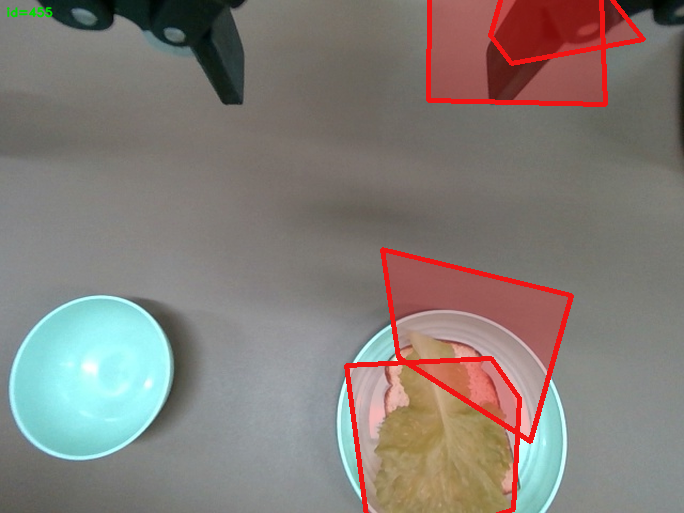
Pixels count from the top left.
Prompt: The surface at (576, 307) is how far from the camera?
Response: 41.0 centimeters

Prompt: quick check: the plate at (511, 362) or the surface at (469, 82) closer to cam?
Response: the plate at (511, 362)

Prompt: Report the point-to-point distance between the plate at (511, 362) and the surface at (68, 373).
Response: 41.1 centimeters

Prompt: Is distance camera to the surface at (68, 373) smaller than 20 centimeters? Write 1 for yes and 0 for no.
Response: 0

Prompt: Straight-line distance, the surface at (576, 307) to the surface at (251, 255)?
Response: 33.2 centimeters

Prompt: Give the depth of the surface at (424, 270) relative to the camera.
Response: 42.3 centimeters

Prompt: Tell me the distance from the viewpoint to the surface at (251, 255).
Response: 43.0 centimeters

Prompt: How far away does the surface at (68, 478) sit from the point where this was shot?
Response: 37.5 centimeters

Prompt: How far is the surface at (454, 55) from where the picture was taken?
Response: 49.3 centimeters

